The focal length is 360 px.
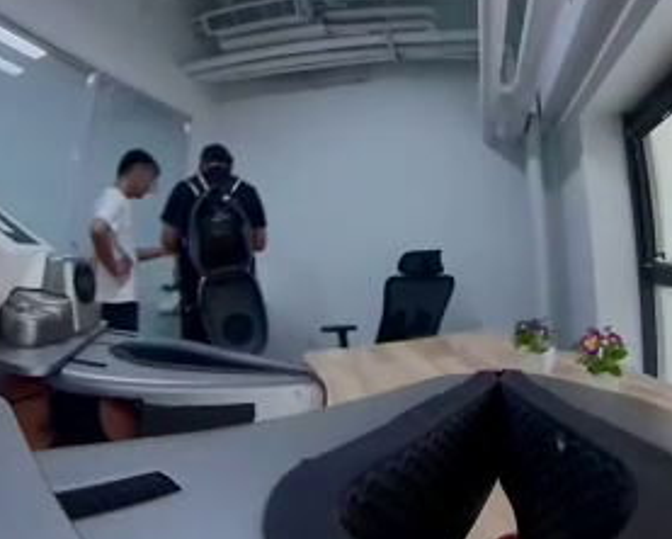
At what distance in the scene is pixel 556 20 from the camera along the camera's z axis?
1.022m

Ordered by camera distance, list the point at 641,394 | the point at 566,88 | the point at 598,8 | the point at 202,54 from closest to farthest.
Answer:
the point at 641,394 → the point at 598,8 → the point at 566,88 → the point at 202,54

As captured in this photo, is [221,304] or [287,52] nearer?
[221,304]

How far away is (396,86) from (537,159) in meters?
1.539

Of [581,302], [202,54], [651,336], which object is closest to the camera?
[651,336]

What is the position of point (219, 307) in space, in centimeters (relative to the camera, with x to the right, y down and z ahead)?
(-62.3, 20.4, 212.3)

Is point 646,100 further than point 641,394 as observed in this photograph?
Yes

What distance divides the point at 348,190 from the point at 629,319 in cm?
245.6

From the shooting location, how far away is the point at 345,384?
41.34 inches

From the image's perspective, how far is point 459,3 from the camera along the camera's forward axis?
245.1 cm

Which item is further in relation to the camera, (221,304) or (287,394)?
(221,304)

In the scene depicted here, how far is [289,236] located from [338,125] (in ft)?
3.589

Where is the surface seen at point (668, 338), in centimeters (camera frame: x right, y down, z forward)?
(154.9, 43.4, 131.4)

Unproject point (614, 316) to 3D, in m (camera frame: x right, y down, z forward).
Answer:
(1.371, 0.309, 1.523)

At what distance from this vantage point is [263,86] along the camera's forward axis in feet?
11.885

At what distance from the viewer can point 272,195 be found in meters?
3.547

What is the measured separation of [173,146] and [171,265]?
1.120m

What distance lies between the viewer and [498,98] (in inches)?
76.59

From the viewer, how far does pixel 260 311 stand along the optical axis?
2209 millimetres

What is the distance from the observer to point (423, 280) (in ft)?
7.843

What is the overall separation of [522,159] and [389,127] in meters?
1.223

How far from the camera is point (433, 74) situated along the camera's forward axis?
2948mm

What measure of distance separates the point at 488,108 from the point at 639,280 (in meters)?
1.439
